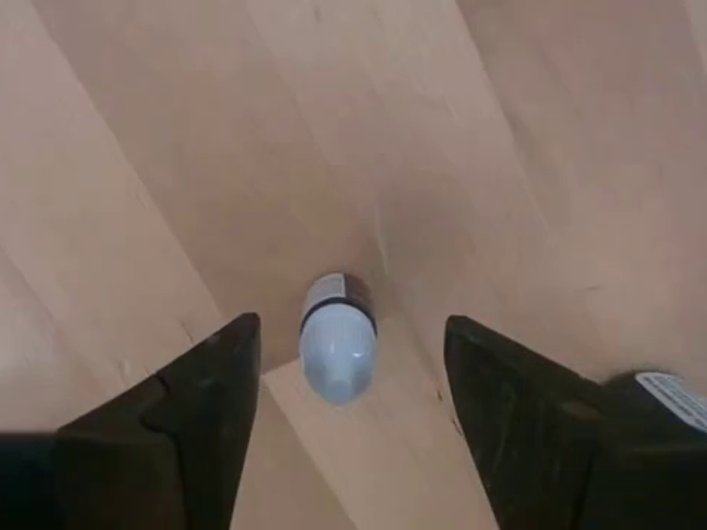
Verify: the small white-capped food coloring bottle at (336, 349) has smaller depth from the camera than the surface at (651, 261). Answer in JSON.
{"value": true}
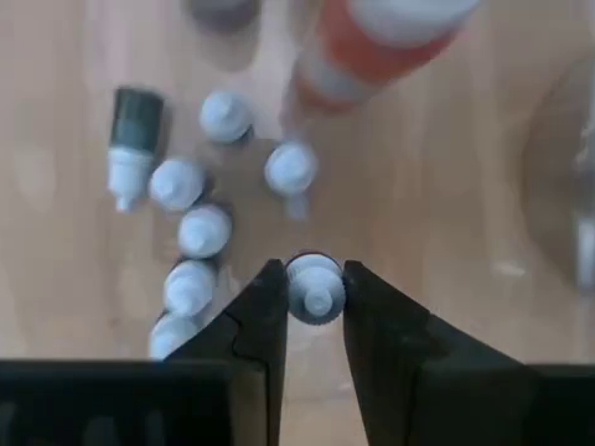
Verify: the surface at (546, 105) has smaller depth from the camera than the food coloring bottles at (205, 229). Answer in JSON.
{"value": false}
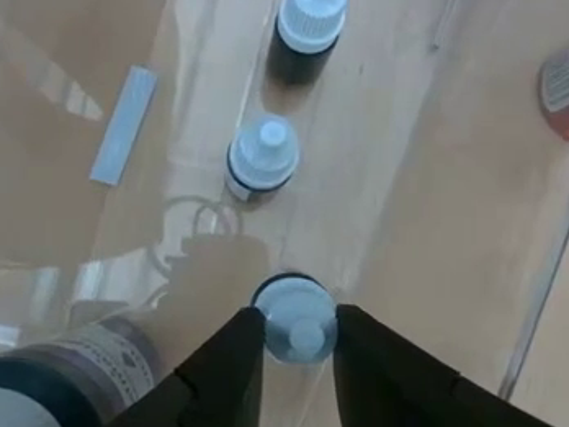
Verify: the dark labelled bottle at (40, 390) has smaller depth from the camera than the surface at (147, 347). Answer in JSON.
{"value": true}
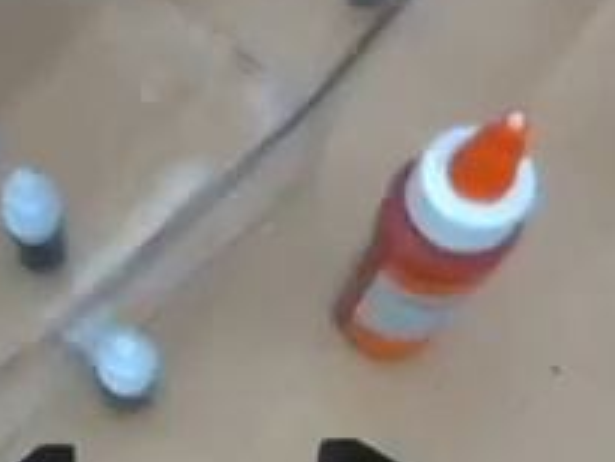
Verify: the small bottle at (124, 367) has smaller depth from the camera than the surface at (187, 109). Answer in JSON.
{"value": true}
